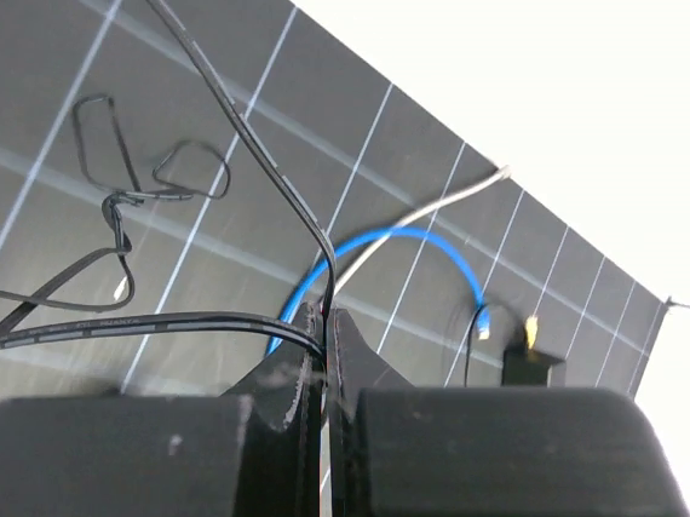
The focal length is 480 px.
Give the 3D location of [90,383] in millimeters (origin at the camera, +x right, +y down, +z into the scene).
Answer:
(-174, 85, 318)

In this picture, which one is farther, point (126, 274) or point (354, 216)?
point (354, 216)

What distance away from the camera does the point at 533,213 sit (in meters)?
0.550

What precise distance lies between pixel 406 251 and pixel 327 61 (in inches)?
7.24

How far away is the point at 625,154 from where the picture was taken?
38.3 centimetres

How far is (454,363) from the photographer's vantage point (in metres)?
0.520

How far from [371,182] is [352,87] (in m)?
0.081

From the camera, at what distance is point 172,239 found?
333 millimetres

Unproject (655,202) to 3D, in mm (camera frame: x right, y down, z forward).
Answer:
(291, -52, 447)

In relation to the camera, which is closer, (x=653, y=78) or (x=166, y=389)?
(x=653, y=78)

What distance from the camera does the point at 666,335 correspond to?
31.02 inches

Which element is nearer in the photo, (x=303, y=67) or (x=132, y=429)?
(x=132, y=429)

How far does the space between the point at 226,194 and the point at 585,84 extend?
0.849ft

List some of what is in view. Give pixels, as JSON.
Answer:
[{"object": "thin black wire", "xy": [237, 119]}]

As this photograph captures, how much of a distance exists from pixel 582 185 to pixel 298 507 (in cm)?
49.0

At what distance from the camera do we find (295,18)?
0.356 metres

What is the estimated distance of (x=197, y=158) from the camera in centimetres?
33.3

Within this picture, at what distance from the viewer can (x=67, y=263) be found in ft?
0.981
